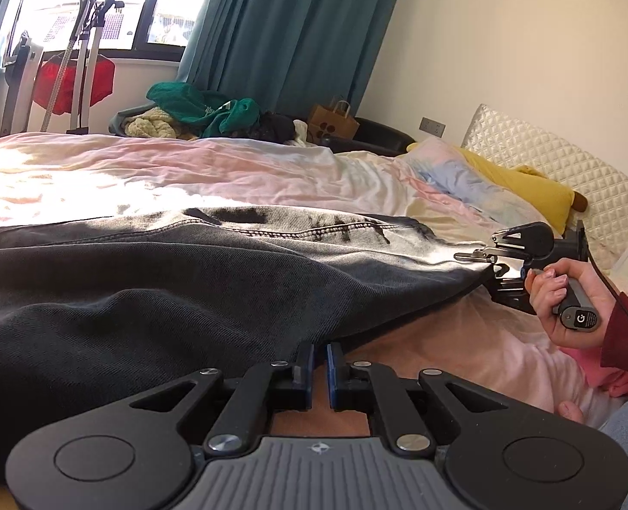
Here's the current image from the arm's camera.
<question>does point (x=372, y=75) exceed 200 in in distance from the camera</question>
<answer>no</answer>
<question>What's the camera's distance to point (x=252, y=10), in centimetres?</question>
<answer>It's about 139.6 cm away.</answer>
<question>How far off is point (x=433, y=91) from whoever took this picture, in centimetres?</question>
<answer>170.6 cm or so.</answer>
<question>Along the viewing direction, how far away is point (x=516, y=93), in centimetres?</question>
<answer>Approximately 129.3 cm.</answer>
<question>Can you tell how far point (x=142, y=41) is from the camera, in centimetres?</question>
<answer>Roughly 131.6 cm from the viewpoint.</answer>
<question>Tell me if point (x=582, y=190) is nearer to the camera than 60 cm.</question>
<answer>no</answer>
